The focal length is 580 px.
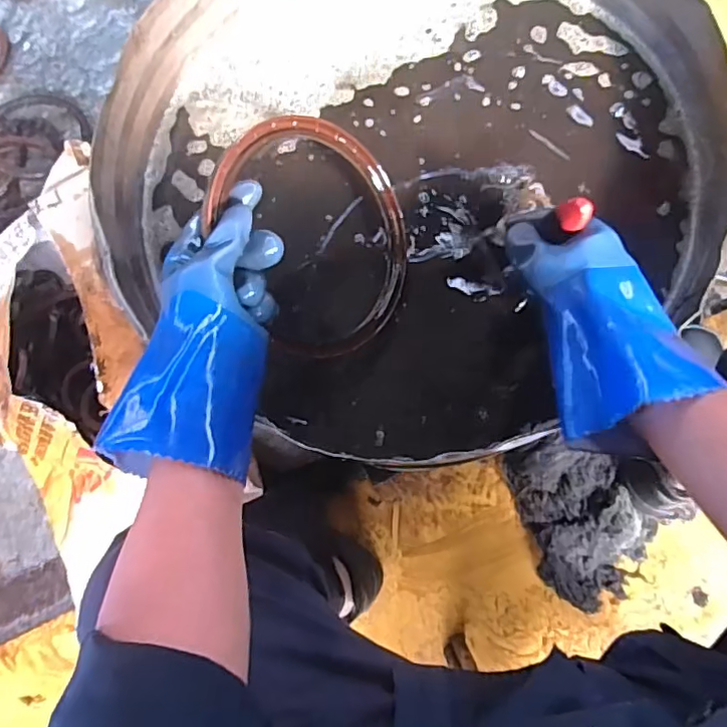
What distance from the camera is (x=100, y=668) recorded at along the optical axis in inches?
11.91

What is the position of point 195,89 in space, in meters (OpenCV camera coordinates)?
(-0.179, -0.293, 0.601)

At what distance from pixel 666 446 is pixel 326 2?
0.548m

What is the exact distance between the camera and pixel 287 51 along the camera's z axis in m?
0.603

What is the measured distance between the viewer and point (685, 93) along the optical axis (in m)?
0.563

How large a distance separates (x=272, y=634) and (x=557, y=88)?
557 millimetres

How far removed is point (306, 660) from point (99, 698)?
13.8cm

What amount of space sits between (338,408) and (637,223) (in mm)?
343

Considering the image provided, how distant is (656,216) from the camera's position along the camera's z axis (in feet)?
1.837

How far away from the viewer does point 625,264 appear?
0.423 metres

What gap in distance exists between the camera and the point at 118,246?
0.510 metres

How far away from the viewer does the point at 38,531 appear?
2.679ft

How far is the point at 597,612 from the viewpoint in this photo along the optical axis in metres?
0.792

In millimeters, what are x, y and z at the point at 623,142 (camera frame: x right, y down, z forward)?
(261, -223, 571)

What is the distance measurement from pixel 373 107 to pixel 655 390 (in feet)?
1.346

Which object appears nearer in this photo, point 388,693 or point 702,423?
point 702,423

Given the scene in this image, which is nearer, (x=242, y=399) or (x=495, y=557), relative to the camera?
(x=242, y=399)

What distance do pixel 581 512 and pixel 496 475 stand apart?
119mm

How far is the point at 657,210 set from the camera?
0.559 meters

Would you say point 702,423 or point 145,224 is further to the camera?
point 145,224

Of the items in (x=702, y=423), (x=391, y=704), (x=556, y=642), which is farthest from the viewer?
(x=556, y=642)

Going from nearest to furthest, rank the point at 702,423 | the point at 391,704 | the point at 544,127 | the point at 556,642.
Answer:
the point at 702,423
the point at 391,704
the point at 544,127
the point at 556,642

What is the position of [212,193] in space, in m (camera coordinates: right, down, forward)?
(-0.109, -0.123, 0.410)
